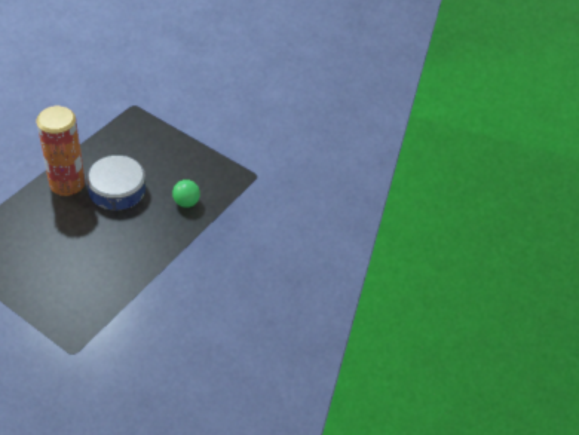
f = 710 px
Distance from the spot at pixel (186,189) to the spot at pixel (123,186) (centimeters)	9 centimeters
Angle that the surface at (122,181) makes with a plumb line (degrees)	90°
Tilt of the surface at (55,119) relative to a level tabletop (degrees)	0°
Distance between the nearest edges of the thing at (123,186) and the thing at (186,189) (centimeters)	4 centimeters
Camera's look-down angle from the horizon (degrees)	49°
